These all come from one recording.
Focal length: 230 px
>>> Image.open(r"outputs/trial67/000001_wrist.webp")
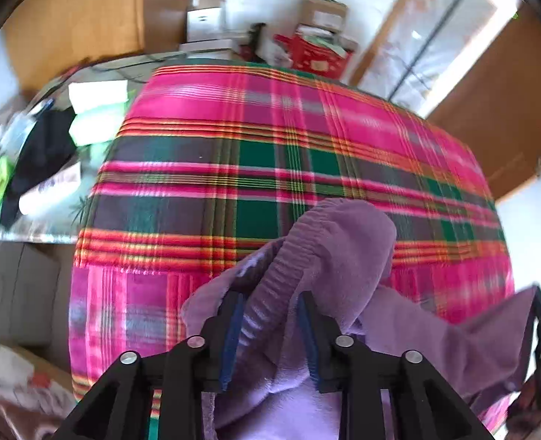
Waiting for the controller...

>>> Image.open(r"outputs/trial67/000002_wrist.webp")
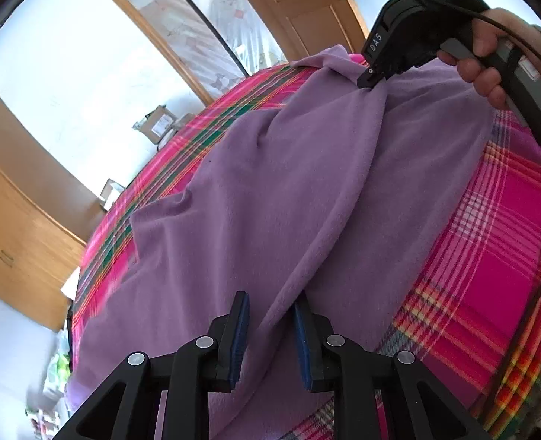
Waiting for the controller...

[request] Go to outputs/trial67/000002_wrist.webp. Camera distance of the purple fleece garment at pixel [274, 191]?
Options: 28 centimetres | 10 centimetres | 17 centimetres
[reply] 17 centimetres
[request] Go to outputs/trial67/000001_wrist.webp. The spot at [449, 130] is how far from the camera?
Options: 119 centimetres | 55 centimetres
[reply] 119 centimetres
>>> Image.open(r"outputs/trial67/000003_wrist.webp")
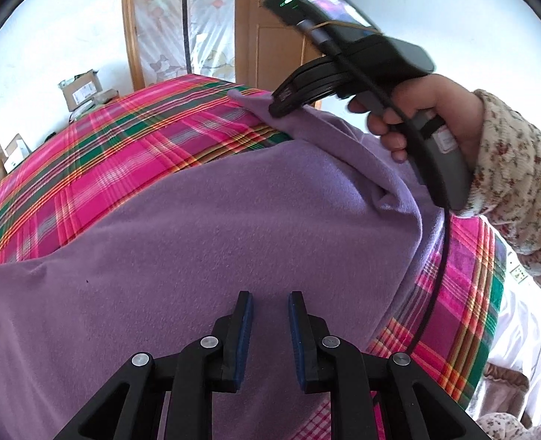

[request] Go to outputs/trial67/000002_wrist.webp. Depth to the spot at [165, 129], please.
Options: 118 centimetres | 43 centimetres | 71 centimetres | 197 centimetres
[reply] 118 centimetres
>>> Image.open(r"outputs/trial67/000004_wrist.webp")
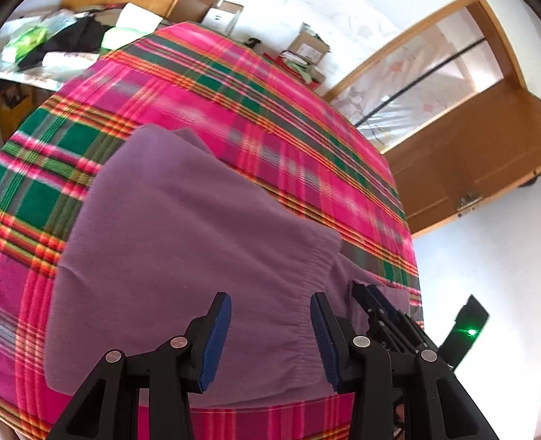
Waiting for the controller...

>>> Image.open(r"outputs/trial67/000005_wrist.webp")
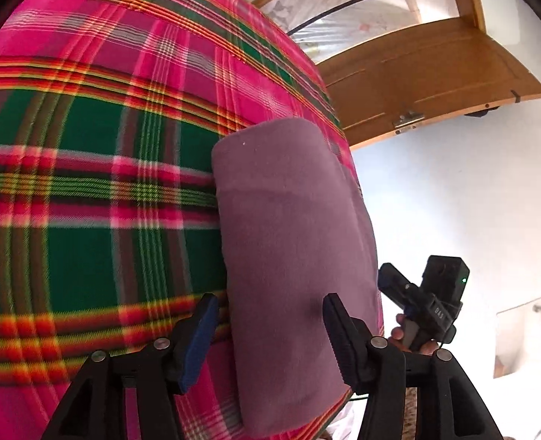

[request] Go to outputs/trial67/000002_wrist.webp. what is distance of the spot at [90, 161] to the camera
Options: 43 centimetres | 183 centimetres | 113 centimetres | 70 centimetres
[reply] 113 centimetres
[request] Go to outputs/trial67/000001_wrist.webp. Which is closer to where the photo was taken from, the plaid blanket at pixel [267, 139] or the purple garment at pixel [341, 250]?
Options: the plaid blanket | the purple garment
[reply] the purple garment
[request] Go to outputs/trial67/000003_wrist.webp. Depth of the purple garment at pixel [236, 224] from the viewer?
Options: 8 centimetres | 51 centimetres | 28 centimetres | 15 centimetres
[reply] 15 centimetres
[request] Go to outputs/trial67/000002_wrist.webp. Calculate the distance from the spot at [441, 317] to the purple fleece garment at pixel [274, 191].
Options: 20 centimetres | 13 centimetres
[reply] 13 centimetres
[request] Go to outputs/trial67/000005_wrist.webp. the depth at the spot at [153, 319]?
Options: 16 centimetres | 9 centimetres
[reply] 9 centimetres
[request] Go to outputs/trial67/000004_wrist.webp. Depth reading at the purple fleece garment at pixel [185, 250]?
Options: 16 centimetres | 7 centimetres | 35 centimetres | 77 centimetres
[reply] 16 centimetres
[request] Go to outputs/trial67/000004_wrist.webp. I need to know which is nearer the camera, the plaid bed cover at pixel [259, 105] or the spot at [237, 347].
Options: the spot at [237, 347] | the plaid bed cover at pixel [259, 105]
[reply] the spot at [237, 347]
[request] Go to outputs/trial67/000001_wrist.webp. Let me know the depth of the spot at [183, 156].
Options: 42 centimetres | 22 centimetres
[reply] 22 centimetres
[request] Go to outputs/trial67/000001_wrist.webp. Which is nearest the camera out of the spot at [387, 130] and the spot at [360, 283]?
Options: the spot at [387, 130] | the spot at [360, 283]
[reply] the spot at [360, 283]
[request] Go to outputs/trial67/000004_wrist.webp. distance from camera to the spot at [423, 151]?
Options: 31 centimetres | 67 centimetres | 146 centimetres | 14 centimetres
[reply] 146 centimetres
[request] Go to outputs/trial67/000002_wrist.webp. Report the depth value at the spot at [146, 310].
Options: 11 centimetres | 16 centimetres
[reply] 16 centimetres
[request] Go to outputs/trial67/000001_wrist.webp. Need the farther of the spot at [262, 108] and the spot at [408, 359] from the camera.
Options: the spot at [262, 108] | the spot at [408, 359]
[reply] the spot at [262, 108]
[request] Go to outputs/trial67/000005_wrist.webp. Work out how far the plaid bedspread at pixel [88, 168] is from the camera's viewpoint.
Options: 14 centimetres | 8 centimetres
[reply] 8 centimetres
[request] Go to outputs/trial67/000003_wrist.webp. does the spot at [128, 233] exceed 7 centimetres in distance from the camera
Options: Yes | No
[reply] Yes
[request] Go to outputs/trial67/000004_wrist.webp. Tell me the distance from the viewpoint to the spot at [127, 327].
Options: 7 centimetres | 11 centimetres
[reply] 11 centimetres
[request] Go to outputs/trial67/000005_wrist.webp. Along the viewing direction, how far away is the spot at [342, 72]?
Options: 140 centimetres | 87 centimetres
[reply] 140 centimetres
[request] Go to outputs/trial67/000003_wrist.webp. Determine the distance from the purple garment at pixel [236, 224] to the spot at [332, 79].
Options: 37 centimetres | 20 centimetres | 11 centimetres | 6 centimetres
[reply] 11 centimetres
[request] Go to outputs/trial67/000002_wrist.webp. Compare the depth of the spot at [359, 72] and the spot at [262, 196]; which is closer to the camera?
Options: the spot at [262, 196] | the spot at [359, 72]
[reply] the spot at [262, 196]
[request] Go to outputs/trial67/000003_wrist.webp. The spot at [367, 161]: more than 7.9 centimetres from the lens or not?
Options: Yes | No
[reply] Yes
